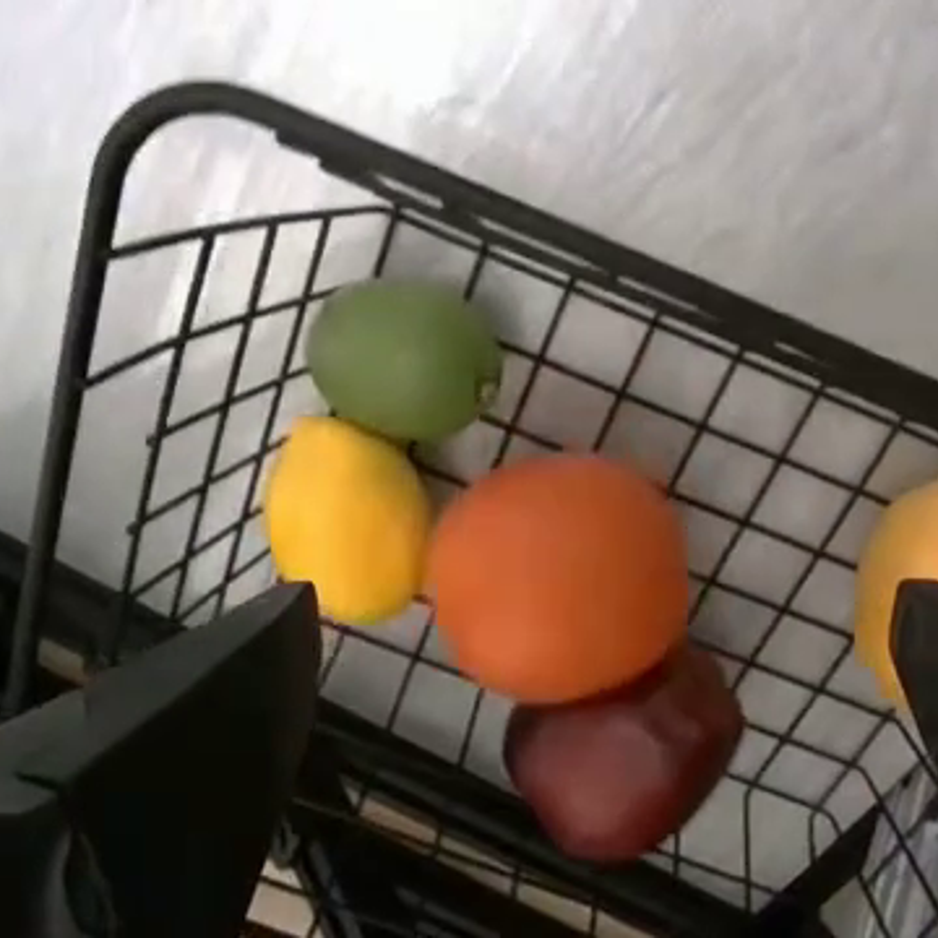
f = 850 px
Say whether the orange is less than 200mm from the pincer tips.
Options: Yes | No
Yes
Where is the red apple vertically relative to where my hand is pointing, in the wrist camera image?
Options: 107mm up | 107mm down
107mm down
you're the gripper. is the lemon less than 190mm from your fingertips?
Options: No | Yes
Yes
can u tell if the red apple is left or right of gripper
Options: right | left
right
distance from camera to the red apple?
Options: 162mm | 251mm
251mm
